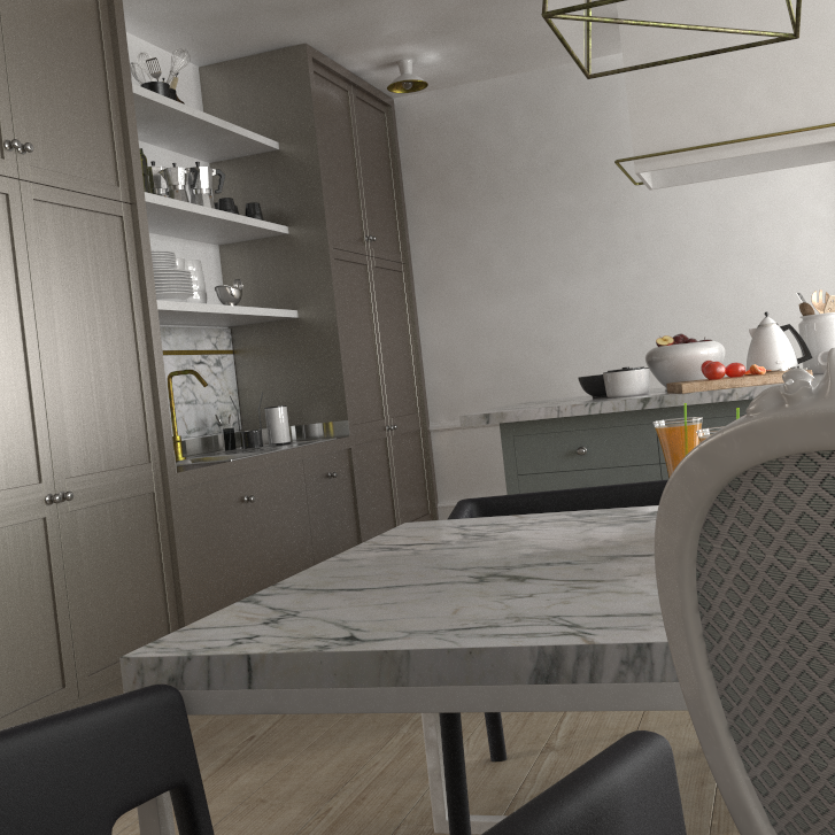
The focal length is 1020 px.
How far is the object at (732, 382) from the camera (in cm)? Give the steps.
Edge pixels: (665, 389), (781, 376)
Real span ≈ 37.4 cm
Span in pixels = √((781 − 665)² + (389 − 376)²) = 117 px
Depth = focal length × real span / span in pixels = 1020 × 37.4 / 117 = 326.1 cm
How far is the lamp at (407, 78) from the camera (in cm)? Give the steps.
Edge pixels: (387, 85), (428, 85)
Real span ≈ 19.2 cm
Span in pixels = 428 − 387 = 41 px
Depth = focal length × real span / span in pixels = 1020 × 19.2 / 41 = 477.7 cm
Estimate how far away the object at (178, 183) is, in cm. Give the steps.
Edge pixels: (159, 173), (198, 173)
Real span ≈ 14.7 cm
Span in pixels = 198 − 159 = 39 px
Depth = focal length × real span / span in pixels = 1020 × 14.7 / 39 = 384.5 cm
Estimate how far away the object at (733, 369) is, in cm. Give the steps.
Edge pixels: (701, 370), (765, 370)
Real span ≈ 20.4 cm
Span in pixels = 765 − 701 = 64 px
Depth = focal length × real span / span in pixels = 1020 × 20.4 / 64 = 325.1 cm
